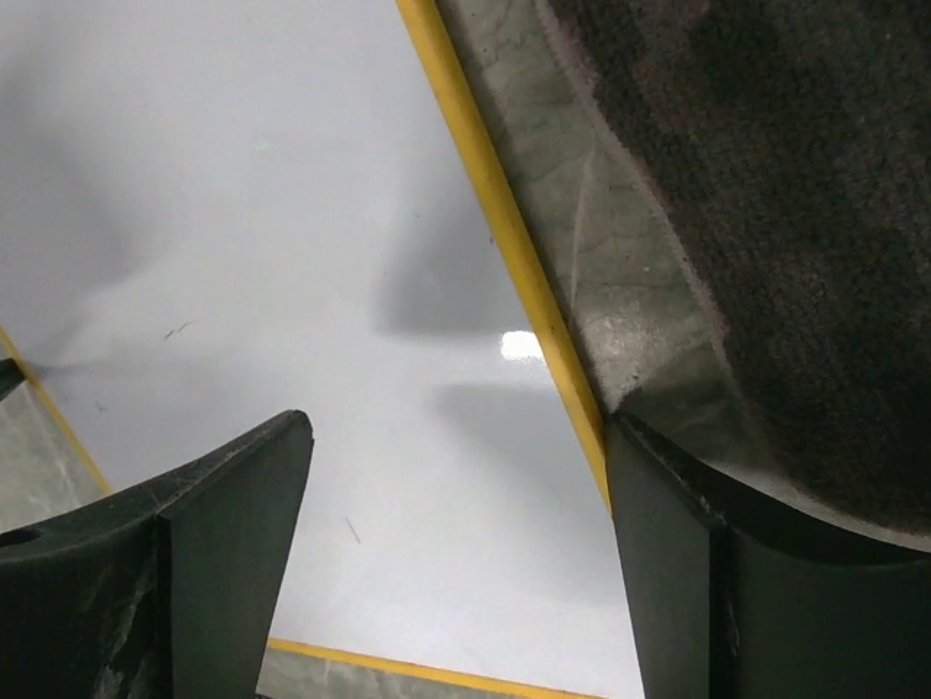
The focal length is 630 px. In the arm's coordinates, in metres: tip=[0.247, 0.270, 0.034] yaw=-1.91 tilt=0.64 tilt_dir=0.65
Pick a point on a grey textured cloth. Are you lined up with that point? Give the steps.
Grey textured cloth: at (848, 134)
Spot straight below the gripper: (500, 385)
Offset right in the picture ≈ 0.064 m
Offset up in the picture ≈ 0.072 m
Picture right, in the arm's axes = (cos(yaw), sin(yaw)) = (cos(-1.91), sin(-1.91)) = (-0.333, -0.943)
Picture up, in the arm's axes = (-sin(yaw), cos(yaw)) = (0.943, -0.333)
Move = offset right × picture right + offset up × picture up = 0.064 × (-0.333, -0.943) + 0.072 × (0.943, -0.333) = (0.047, -0.084) m
Target = tip + move = (0.247, 0.270) + (0.047, -0.084) = (0.294, 0.186) m
Length of the move = √(0.047² + (-0.084)²) = 0.096 m
Lined up (within 0.02 m)? 0.096 ≥ 0.02, so no
